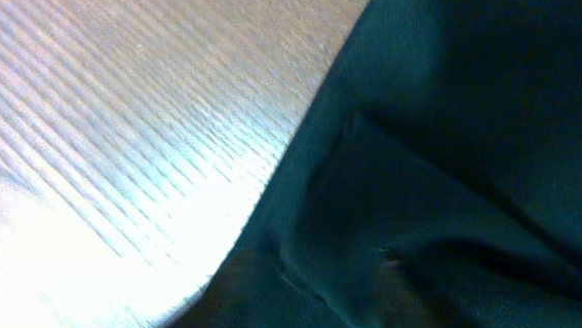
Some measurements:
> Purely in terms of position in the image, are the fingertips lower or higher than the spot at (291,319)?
higher
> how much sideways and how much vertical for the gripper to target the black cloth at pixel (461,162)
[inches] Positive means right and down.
(2.5, -0.2)
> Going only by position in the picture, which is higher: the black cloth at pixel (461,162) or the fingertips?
the black cloth at pixel (461,162)
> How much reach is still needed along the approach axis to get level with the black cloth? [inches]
2.1
